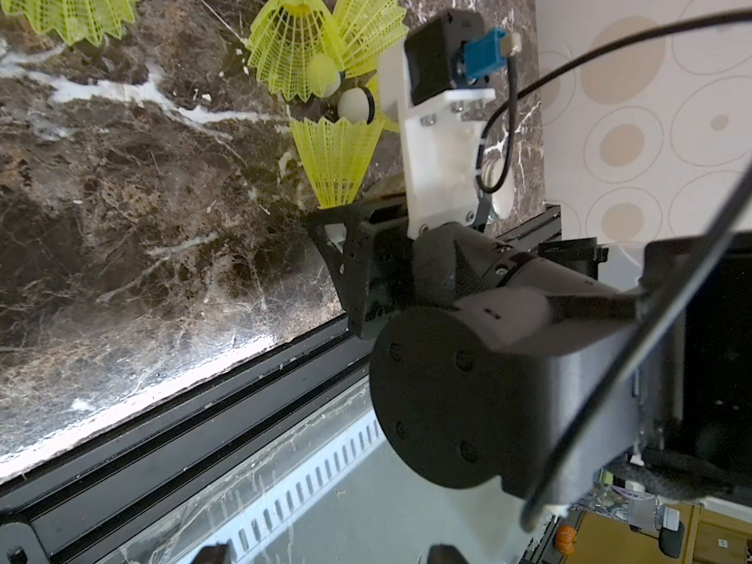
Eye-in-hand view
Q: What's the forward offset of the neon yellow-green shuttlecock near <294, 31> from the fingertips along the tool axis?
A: 25.6 cm
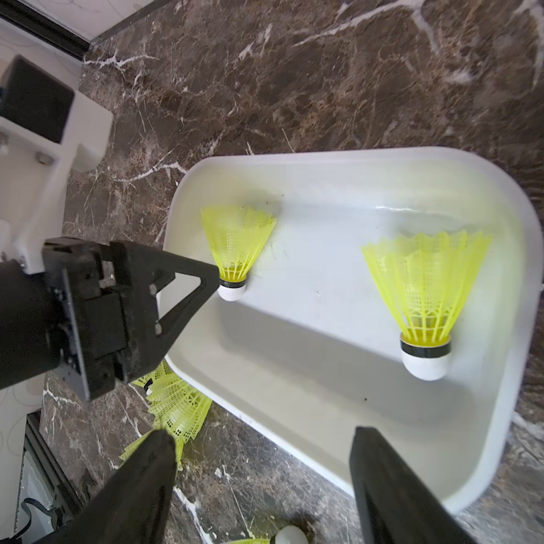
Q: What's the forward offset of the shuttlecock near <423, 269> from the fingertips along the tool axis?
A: 7.7 cm
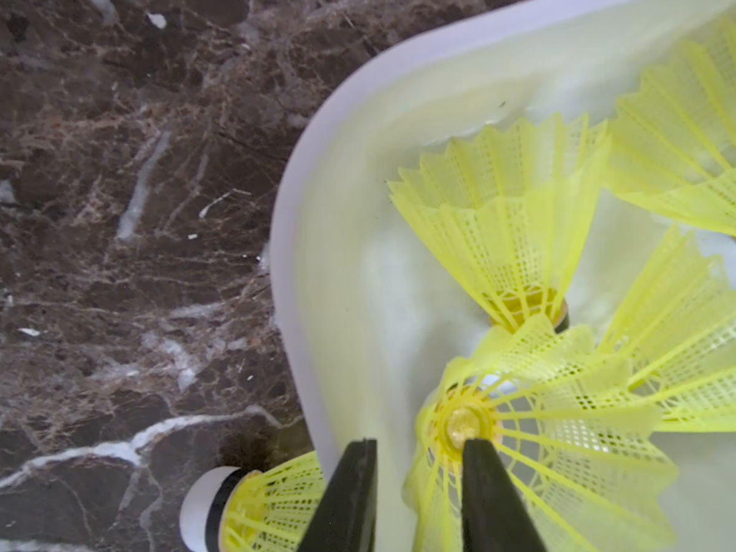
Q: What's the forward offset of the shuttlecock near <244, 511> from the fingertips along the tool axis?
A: 2.1 cm
